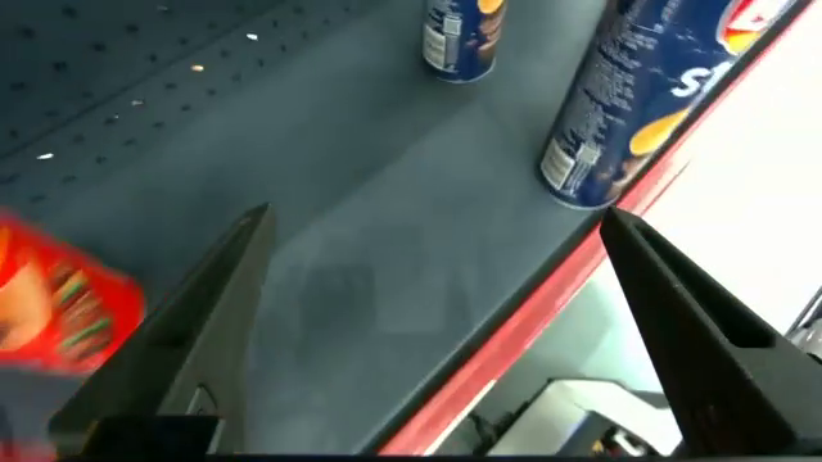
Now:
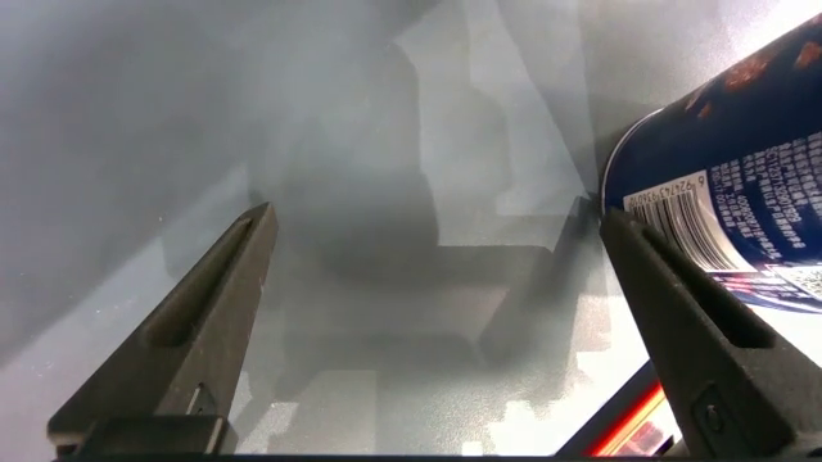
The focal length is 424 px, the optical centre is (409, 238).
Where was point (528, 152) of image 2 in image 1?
[516, 154]
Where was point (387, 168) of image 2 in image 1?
[457, 161]
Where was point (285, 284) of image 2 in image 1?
[416, 204]
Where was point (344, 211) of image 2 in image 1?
[440, 177]
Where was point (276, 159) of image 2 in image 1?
[410, 159]
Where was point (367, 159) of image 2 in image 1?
[449, 158]
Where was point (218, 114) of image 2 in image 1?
[386, 143]
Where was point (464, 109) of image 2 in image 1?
[487, 140]
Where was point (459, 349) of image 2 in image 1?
[494, 230]
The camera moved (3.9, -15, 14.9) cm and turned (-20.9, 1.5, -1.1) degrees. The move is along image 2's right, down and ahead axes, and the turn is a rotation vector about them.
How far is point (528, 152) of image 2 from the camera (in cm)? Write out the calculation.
Same point in image 1: (516, 154)
Lens distortion: small
With the camera's turn undone = (516, 154) rotated by (20.9, -1.5, 1.1) degrees = (523, -24)
Disparity in y = -24 - 152 = -176 px
Pixels from centre = -24 - 238 = -262 px
Depth = (focal length * move down - pixels from centre * move ahead) / disparity = (424 * (-15) - (-262) * 14.9) / (-176) = (-6360 - (-3903.8)) / (-176) = -2456.2 / (-176) = 14.0 cm
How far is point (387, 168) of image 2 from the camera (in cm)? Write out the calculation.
Same point in image 1: (457, 161)
Lens distortion: small
With the camera's turn undone = (457, 161) rotated by (20.9, -1.5, 1.1) degrees = (455, -17)
Disparity in y = -17 - 168 = -185 px
Pixels from centre = -17 - 238 = -255 px
Depth = (focal length * move down - pixels from centre * move ahead) / disparity = (424 * (-15) - (-255) * 14.9) / (-185) = (-6360 - (-3799.5)) / (-185) = -2560.5 / (-185) = 13.8 cm
